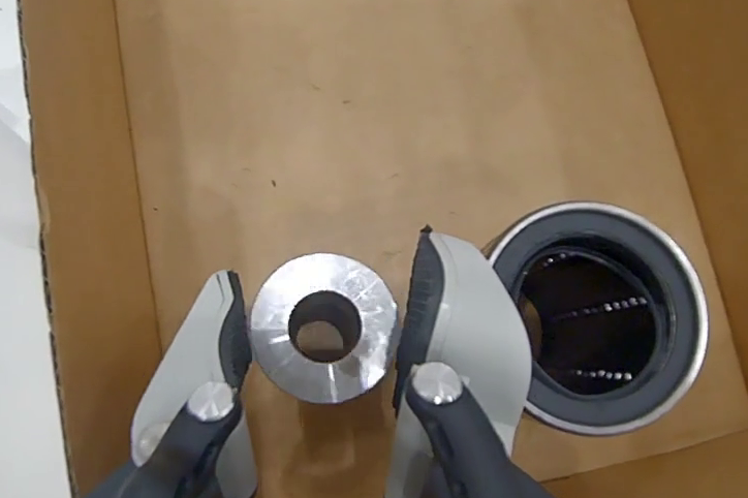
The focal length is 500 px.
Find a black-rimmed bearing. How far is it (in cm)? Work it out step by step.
Position in the image: (597, 411)
Edges: (576, 202), (635, 428)
Span in the image = √((635 - 576)² + (428 - 202)²) = 234 px
True span ≈ 5.1 cm
Depth = focal length · true span / span in the image = 500 · 5.1 / 234 = 10.9 cm
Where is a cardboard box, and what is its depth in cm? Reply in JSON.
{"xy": [362, 40], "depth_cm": 19.1}
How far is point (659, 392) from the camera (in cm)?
10.3
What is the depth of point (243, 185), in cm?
18.4
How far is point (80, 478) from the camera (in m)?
0.110
